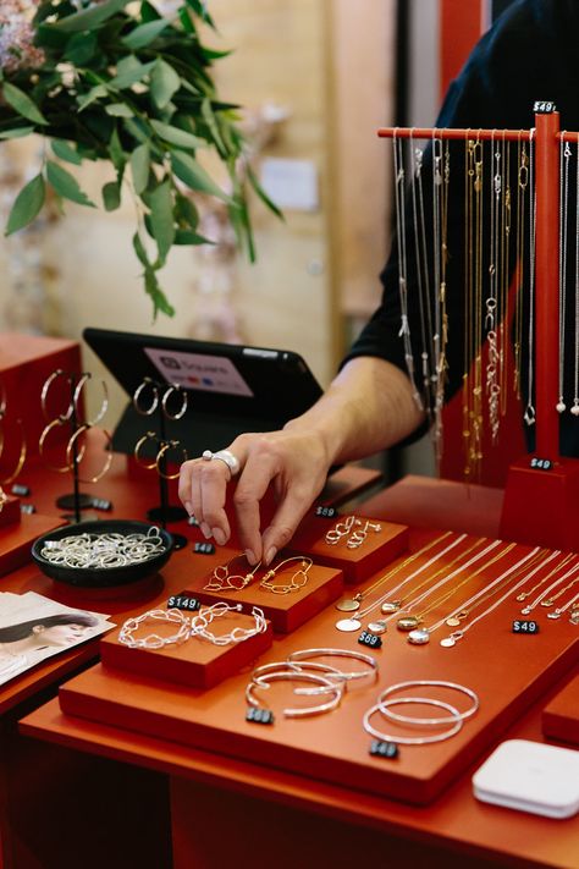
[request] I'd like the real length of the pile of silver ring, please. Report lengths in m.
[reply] 0.10
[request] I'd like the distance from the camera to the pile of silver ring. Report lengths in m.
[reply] 1.67
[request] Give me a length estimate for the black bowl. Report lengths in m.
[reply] 0.11
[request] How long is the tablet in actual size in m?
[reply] 0.22
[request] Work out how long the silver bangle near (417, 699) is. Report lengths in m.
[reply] 0.07
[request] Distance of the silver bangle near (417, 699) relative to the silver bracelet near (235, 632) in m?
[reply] 0.15
